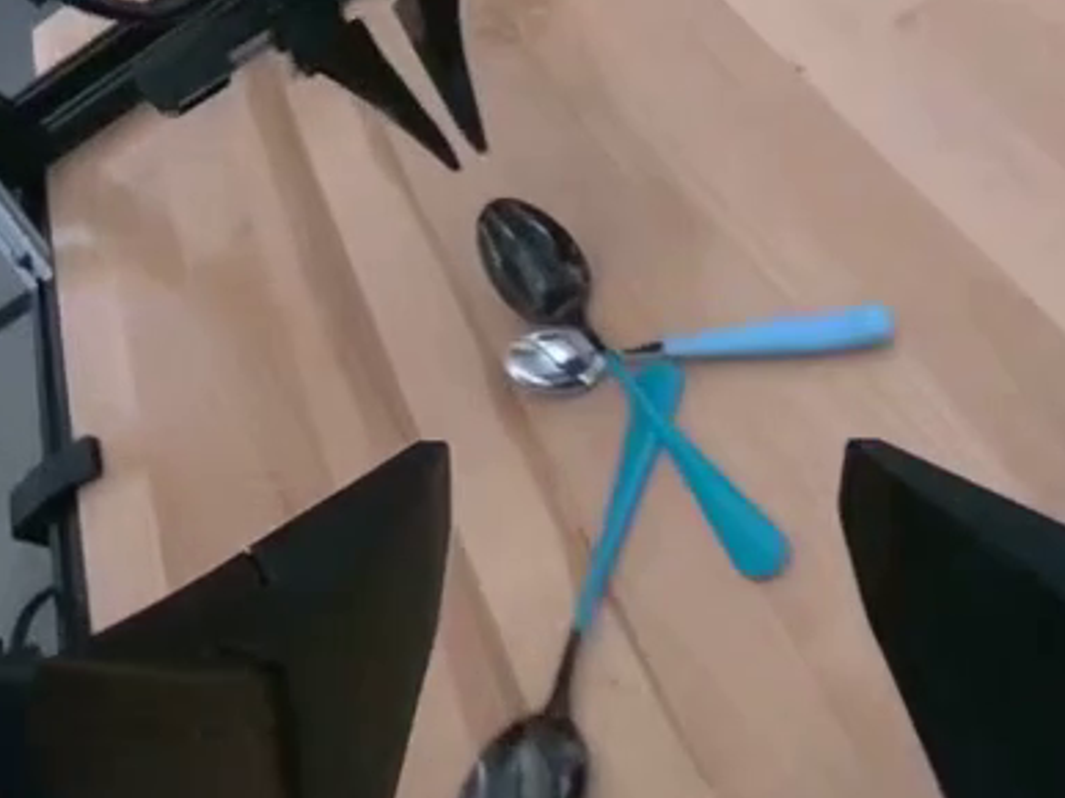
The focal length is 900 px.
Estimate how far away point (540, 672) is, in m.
0.329
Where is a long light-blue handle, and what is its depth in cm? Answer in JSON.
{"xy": [659, 375], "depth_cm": 36.6}
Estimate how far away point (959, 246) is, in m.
0.345
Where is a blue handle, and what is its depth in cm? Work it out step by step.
Location: (848, 328)
Edge pixels: (667, 357), (893, 321)
Apparent size = √((893 - 667)² + (357 - 321)²) = 229 px
Real size ≈ 8.8 cm
Depth = focal length · real size / apparent size = 900 · 8.8 / 229 = 34.6 cm
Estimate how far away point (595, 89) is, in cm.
45.7
